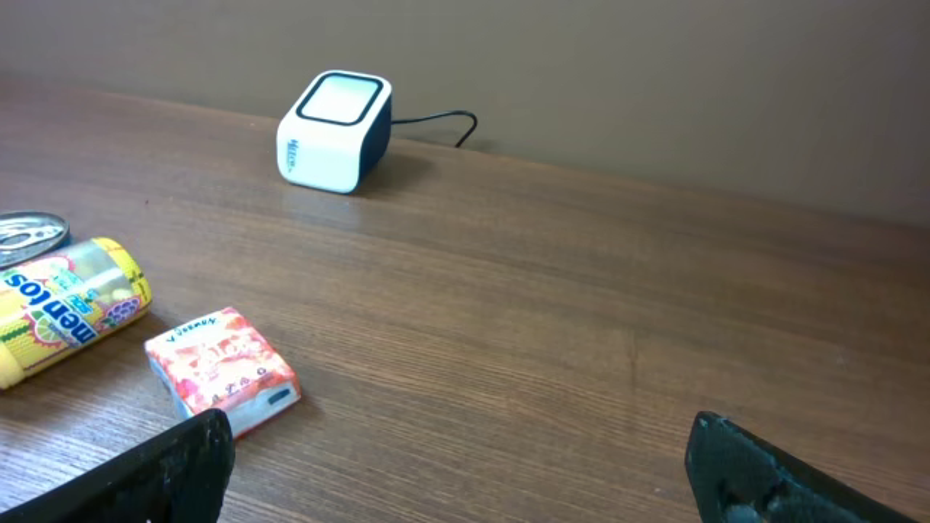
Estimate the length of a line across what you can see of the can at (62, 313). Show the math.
True size ≈ 5.6 cm
Edges: (34, 260), (81, 347)
Size in pixels = √((81 − 34)² + (347 − 260)²) = 99 px
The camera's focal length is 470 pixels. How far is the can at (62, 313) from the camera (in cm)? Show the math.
Distance from the camera = focal length × true size / size in pixels = 470 × 5.6 / 99 = 26.6 cm
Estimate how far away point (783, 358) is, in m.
0.338
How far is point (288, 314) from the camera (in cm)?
32.9
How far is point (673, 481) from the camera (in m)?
0.251
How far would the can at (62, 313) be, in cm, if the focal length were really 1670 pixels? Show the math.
Distance from the camera = focal length × true size / size in pixels = 1670 × 5.6 / 99 = 94.5 cm
